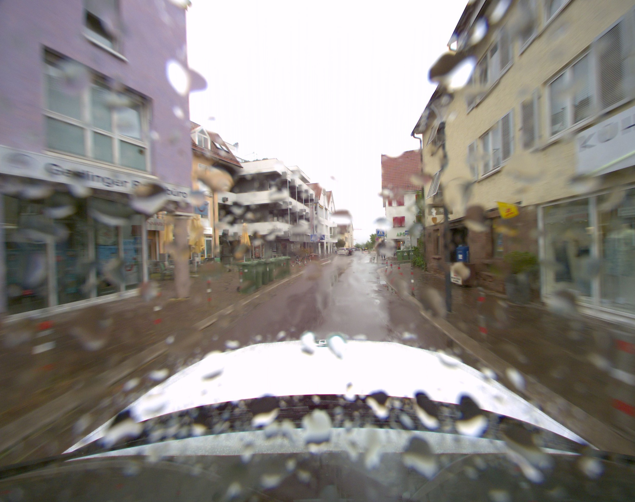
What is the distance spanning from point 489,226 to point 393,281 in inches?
174

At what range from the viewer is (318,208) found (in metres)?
47.4

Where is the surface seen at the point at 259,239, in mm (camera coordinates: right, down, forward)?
(-7635, -1265, 28853)

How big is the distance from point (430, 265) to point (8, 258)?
14887mm

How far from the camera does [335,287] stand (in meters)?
9.47

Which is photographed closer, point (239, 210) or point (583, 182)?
point (583, 182)

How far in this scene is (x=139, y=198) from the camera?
634cm

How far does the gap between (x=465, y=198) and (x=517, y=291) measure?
4.54 meters

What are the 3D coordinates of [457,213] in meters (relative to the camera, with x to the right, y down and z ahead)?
(5.69, -1.47, 9.94)

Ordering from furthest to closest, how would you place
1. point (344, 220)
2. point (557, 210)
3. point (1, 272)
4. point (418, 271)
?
point (344, 220) → point (418, 271) → point (557, 210) → point (1, 272)

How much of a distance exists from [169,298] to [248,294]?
237cm

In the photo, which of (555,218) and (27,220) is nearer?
(27,220)

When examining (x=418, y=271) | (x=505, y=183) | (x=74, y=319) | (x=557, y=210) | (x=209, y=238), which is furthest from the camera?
(x=209, y=238)

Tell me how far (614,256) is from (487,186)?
12.8 feet

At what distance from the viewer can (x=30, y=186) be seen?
469cm

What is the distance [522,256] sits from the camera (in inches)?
226

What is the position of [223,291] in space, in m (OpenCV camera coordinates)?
(-3.59, 1.52, 8.69)

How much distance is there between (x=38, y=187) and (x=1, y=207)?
26.1 inches

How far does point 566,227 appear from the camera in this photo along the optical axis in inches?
230

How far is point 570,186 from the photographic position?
4.92 m

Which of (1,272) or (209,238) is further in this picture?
(209,238)

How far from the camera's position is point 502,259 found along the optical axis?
19.4 feet

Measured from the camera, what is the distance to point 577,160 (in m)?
4.57
